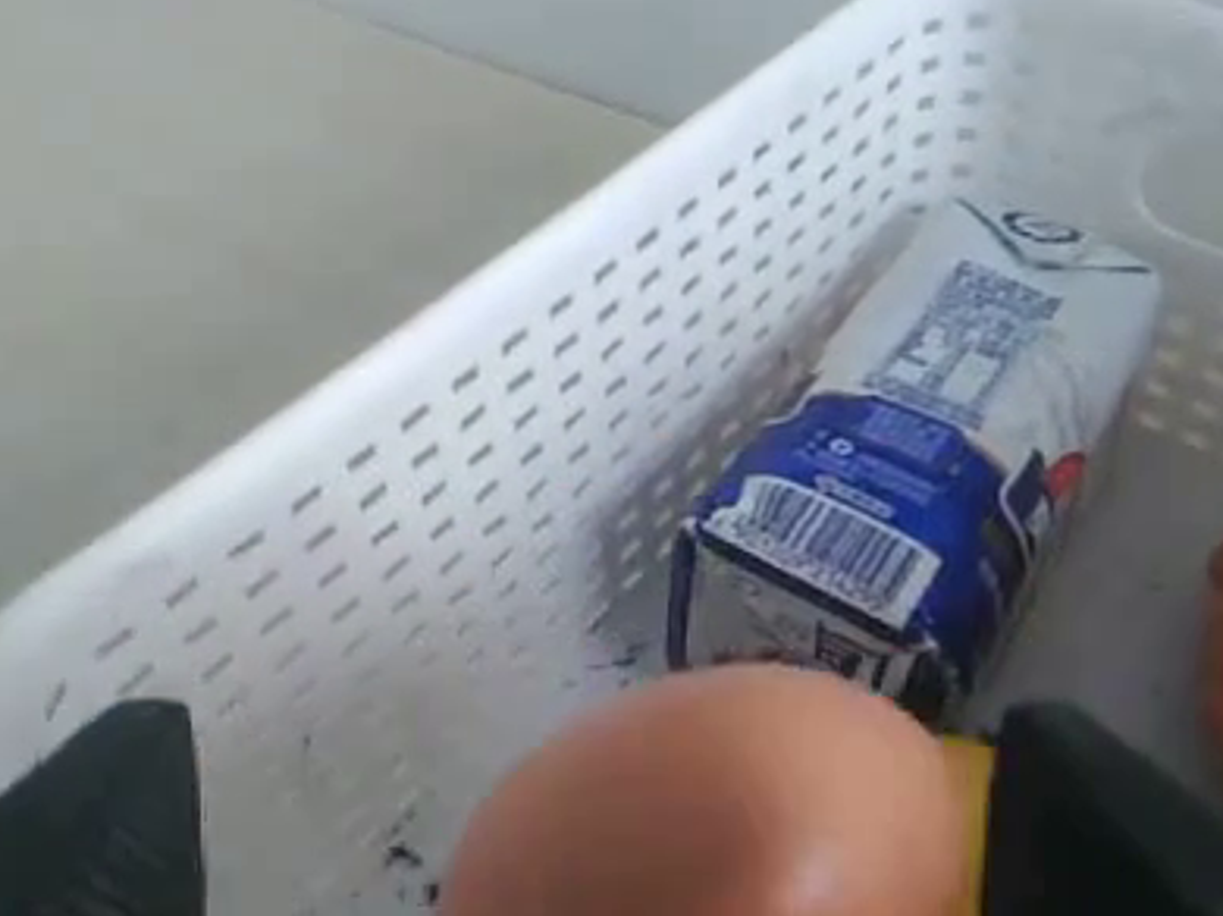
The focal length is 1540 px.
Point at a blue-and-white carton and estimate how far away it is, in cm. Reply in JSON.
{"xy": [910, 478], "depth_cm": 23.1}
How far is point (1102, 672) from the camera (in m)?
0.260
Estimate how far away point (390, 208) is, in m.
0.376
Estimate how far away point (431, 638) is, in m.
0.233
